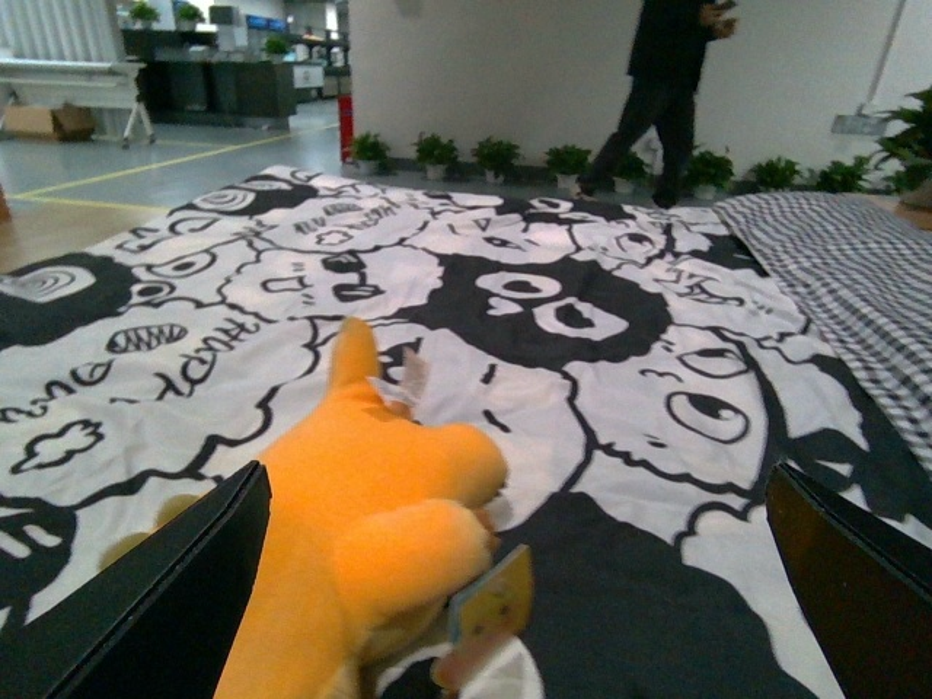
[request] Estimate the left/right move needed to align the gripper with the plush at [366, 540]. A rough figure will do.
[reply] left 5 centimeters
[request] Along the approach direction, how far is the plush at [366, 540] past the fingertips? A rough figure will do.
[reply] 11 centimeters
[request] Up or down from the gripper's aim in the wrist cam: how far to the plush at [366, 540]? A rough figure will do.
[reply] down 13 centimeters
